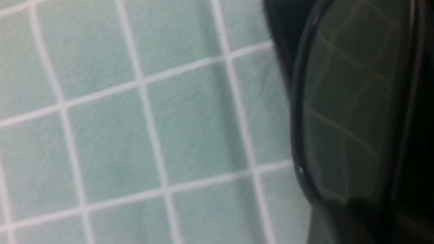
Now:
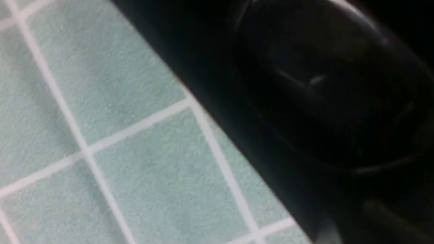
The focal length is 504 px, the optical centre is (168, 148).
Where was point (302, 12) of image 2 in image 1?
out of view
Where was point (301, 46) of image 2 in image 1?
out of view
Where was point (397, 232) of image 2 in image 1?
on the gripper
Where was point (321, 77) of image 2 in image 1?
out of view
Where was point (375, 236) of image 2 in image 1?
on the gripper
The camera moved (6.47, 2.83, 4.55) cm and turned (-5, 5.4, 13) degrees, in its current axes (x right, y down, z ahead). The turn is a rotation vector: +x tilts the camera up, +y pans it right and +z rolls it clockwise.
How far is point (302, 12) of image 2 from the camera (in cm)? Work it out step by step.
Same point in image 1: out of view, so can't triangulate
Depth ≈ 14.8 cm
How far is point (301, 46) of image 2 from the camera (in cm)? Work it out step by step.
Same point in image 1: out of view, so can't triangulate
Depth ≈ 14.9 cm
